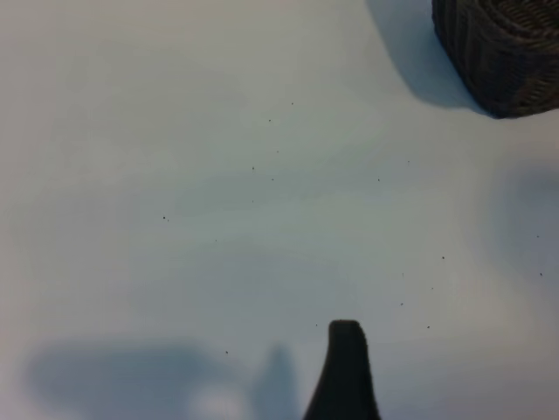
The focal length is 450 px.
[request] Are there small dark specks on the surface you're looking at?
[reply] Yes, small dark specks are scattered across it.
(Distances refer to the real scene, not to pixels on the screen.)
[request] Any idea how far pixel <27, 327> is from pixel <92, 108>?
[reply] 0.195 metres
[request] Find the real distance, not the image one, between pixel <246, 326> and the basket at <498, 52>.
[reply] 0.281 metres
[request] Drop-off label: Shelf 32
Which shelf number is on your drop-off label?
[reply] Shelf 32
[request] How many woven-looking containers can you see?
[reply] Just one
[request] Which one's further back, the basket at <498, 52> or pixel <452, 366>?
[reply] the basket at <498, 52>
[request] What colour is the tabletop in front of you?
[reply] The tabletop is a pale bluish white.
